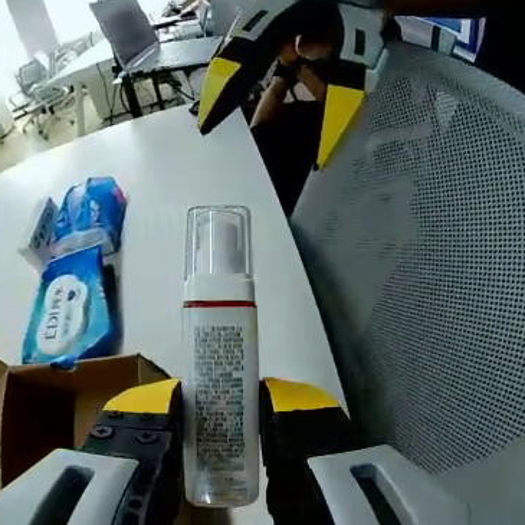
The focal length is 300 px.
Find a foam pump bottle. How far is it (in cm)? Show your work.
Position in the image: (219, 358)
Endpoints: (183, 356), (258, 356)
Size in pixels = 258 − 183 = 75 px
Real size ≈ 2.6 cm
Depth = focal length × real size / size in pixels = 300 × 2.6 / 75 = 10.4 cm
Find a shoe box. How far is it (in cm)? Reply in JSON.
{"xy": [25, 423], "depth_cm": 21.2}
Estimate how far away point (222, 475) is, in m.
0.085
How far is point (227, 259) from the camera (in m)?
0.114
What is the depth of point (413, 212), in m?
0.217
